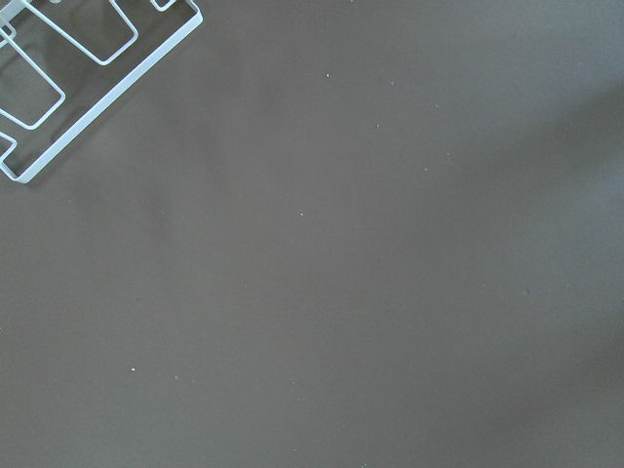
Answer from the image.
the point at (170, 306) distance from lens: 40.1 cm
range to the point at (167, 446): 39.1 cm
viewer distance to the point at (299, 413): 39.5 cm
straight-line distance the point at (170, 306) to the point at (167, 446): 12.0 cm
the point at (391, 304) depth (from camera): 40.4 cm
